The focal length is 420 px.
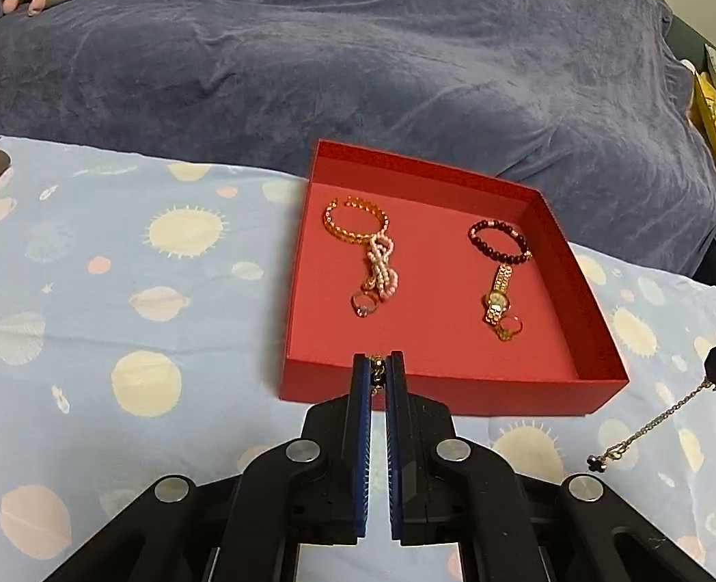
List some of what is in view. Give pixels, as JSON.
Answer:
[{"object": "red cardboard tray", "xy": [448, 397]}]

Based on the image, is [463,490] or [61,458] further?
[61,458]

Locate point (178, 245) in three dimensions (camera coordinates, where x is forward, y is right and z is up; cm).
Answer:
(31.0, -14.1, 3.4)

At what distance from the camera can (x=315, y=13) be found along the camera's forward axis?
0.85 metres

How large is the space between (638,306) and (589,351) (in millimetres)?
178

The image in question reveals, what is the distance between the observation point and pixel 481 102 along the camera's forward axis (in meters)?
0.76

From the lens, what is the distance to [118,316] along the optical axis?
25.4 cm

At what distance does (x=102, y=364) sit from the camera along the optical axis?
0.23m

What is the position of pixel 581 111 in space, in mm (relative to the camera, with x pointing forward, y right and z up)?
(867, 545, 436)

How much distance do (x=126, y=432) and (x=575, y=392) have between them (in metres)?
0.28

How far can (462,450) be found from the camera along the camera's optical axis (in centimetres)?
8.0

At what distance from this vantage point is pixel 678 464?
273mm

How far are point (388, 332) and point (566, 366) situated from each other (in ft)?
0.51

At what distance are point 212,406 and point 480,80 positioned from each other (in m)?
0.83

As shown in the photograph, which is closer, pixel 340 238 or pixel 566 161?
pixel 340 238

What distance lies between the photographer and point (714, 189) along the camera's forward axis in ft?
2.99

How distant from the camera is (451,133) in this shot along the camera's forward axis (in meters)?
0.77

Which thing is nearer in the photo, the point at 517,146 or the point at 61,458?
the point at 61,458
